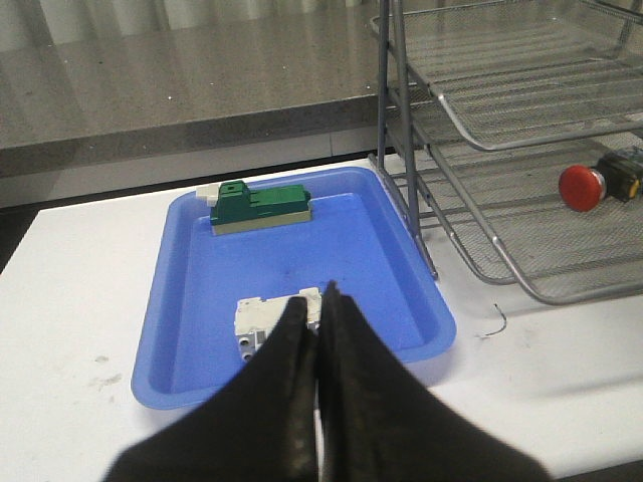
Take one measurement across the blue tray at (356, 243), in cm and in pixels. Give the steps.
Physical size ~ 25.7 cm
Edge pixels: (148, 307), (418, 254)
Size in the image = sqrt((418 - 148)**2 + (307 - 254)**2) = 275 px
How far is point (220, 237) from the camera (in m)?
0.585
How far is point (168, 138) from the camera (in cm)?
67.0
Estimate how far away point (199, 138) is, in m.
0.677
